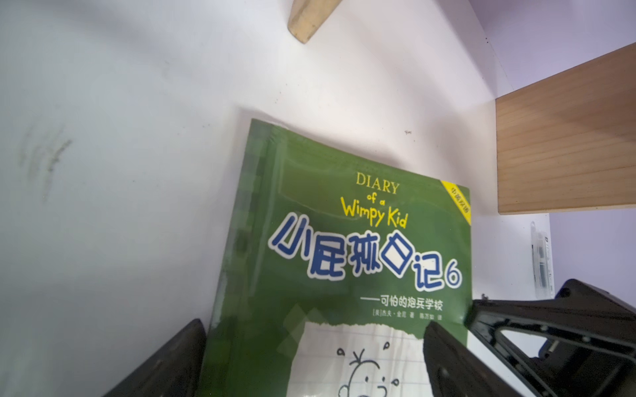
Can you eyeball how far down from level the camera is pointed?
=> 52 degrees
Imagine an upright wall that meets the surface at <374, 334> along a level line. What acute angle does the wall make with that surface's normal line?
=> 15 degrees
